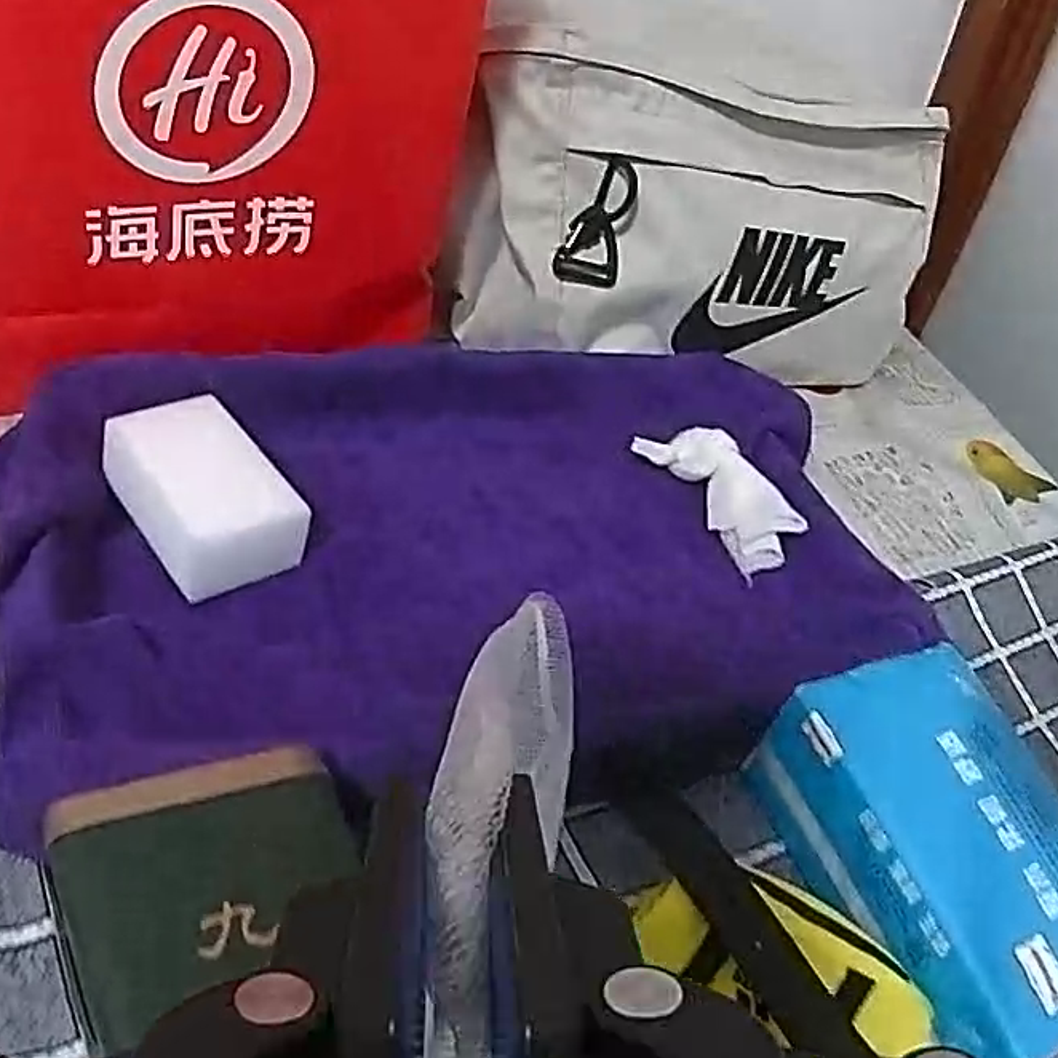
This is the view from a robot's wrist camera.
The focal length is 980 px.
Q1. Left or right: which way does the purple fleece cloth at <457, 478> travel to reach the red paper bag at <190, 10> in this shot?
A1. Left.

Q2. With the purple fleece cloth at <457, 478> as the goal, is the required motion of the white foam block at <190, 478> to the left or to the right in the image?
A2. Right.

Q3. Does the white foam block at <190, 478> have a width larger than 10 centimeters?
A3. Nope.

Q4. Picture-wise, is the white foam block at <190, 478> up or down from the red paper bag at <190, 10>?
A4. Down.

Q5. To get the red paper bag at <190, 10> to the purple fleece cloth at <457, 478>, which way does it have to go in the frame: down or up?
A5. Down.

